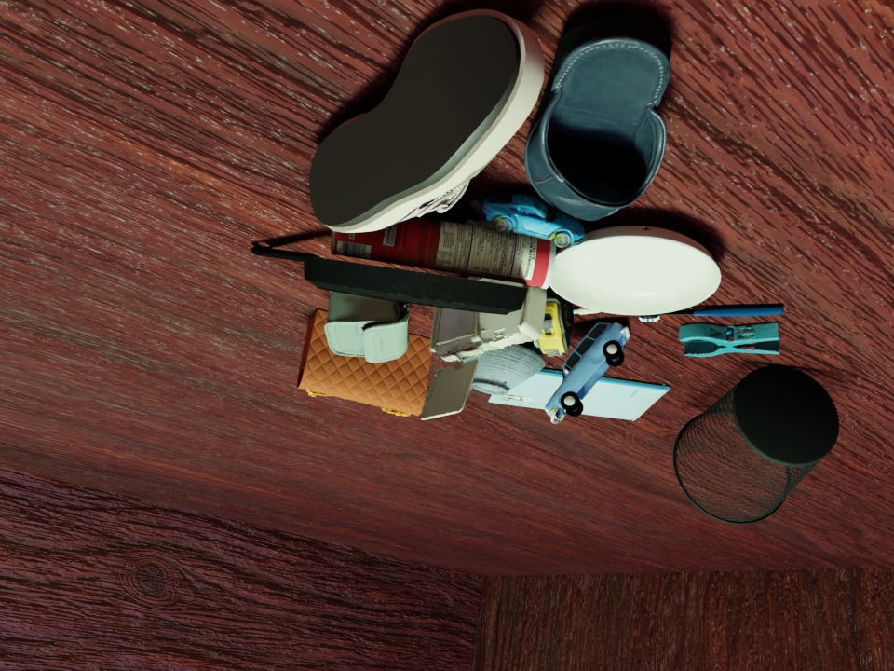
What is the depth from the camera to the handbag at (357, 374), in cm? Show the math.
Opposite edges: (303, 352), (430, 381)
Real size across the line of sight: about 18.0 cm
Apparent size = sqrt((430 - 303)^2 + (381 - 352)^2) = 130 px
Focal length: about 850 px
Depth = focal length * real size / apparent size = 850 * 18.0 / 130 = 117.7 cm
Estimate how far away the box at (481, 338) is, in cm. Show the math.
Opposite edges: (544, 289), (422, 419)
Real size across the line of sight: about 19.9 cm
Apparent size = sqrt((544 - 422)^2 + (419 - 289)^2) = 178 px
Depth = focal length * real size / apparent size = 850 * 19.9 / 178 = 95.0 cm
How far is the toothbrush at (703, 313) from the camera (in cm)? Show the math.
Opposite edges: (638, 316), (784, 309)
Real size across the line of sight: about 17.5 cm
Apparent size = sqrt((784 - 638)^2 + (316 - 309)^2) = 146 px
Depth = focal length * real size / apparent size = 850 * 17.5 / 146 = 101.9 cm
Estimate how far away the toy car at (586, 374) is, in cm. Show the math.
Opposite edges: (626, 326), (550, 420)
Real size across the line of sight: about 15.4 cm
Apparent size = sqrt((626 - 550)^2 + (420 - 326)^2) = 121 px
Depth = focal length * real size / apparent size = 850 * 15.4 / 121 = 108.2 cm
